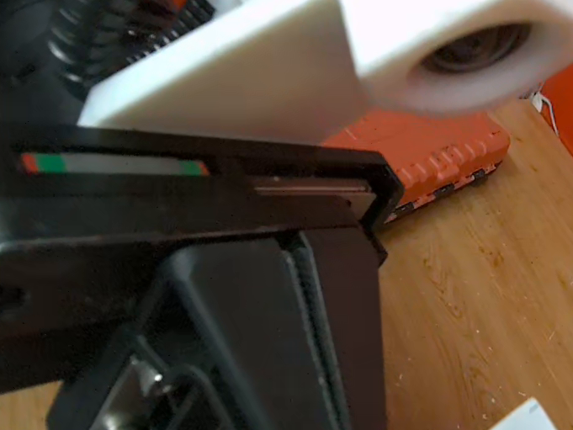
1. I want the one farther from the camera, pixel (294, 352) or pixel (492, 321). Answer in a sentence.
Measured from the camera, the farther of pixel (294, 352) and pixel (492, 321) is pixel (492, 321).
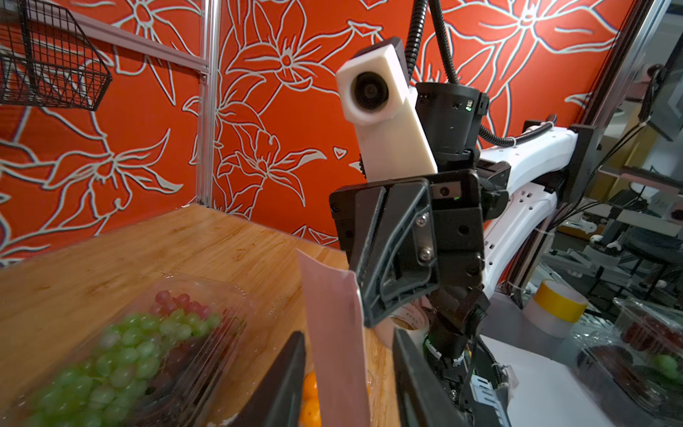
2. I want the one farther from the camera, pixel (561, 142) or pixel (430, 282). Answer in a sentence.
Measured from the camera, the farther of pixel (561, 142) and pixel (430, 282) is pixel (561, 142).
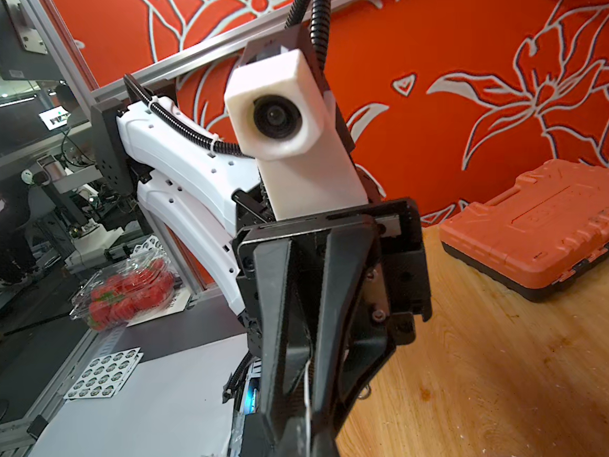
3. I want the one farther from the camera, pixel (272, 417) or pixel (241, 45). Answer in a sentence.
Measured from the camera, the farther of pixel (272, 417) and pixel (241, 45) is pixel (241, 45).
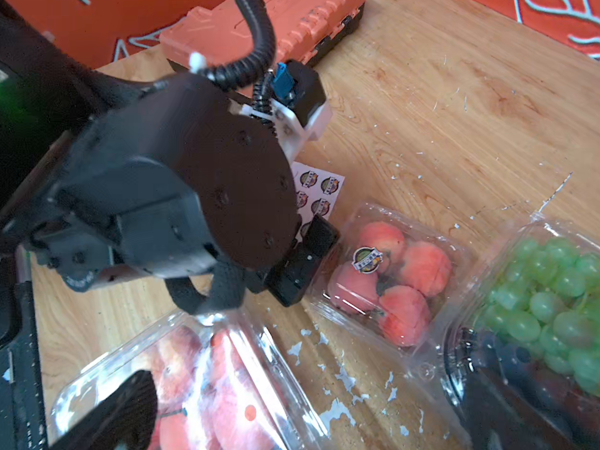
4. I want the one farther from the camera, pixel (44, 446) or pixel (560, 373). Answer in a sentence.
Measured from the camera, the farther of pixel (44, 446) and pixel (560, 373) is pixel (44, 446).
